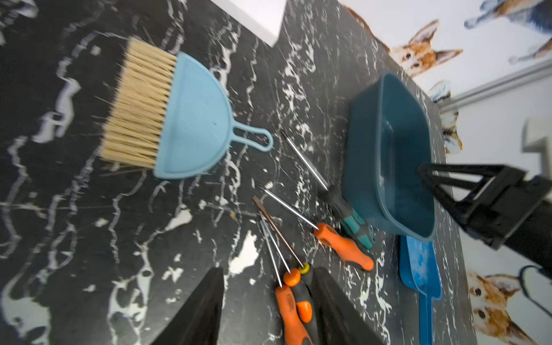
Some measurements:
If a gradient fades the image to black at its top edge, which of the pale blue dustpan near (198, 134) or the slim orange screwdriver near (292, 277) would be dimmed more?
The pale blue dustpan.
If you average the pixel positions of the slim orange screwdriver near (292, 277) and the pale blue dustpan near (198, 134), is the result to the right or left of the slim orange screwdriver near (292, 277)?
Left.
Using the usual image convention with the origin at the top-left corner, which has a greater row index: the pale blue dustpan near (198, 134) or the slim orange screwdriver near (292, 277)?
The slim orange screwdriver.
If the camera were centred on the pale blue dustpan near (198, 134) and should pan to centre the slim orange screwdriver near (292, 277), which pan direction would be an error, right or left?
Left.
